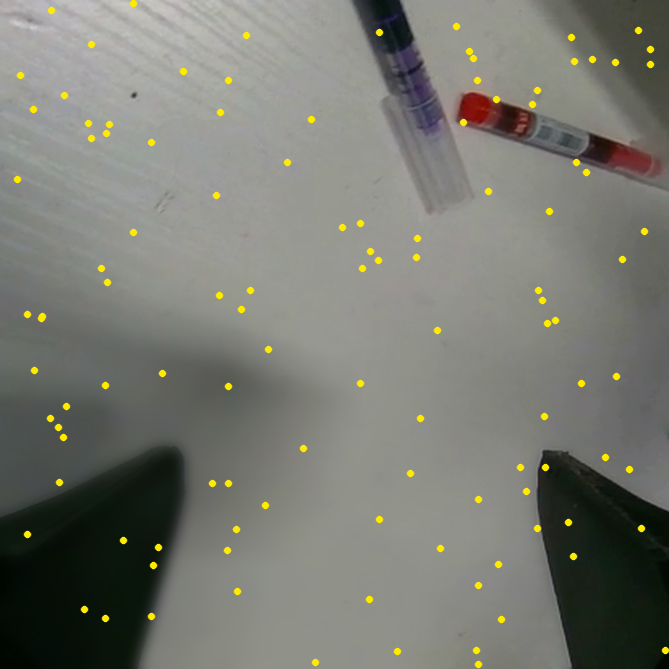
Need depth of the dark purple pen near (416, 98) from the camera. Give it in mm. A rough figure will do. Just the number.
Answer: 192
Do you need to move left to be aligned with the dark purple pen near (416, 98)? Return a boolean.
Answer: false
